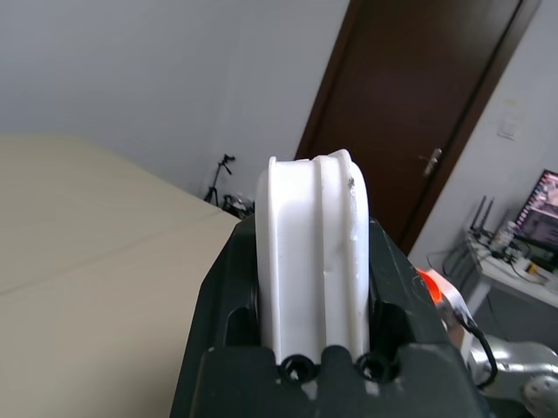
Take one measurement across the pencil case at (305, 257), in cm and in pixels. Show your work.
Actual size ~ 2.7 cm
Opposite edges: (257, 260), (368, 255)
Size in the image = sqrt((368 - 257)**2 + (260 - 255)**2) = 111 px
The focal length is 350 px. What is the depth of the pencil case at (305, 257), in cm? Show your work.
Distance from the camera = focal length * actual size / size in the image = 350 * 2.7 / 111 = 8.5 cm
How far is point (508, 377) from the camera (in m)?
0.335
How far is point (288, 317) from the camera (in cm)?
8.3
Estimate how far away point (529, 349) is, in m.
0.356
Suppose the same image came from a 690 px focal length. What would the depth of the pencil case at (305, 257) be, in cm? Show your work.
Distance from the camera = focal length * actual size / size in the image = 690 * 2.7 / 111 = 16.8 cm
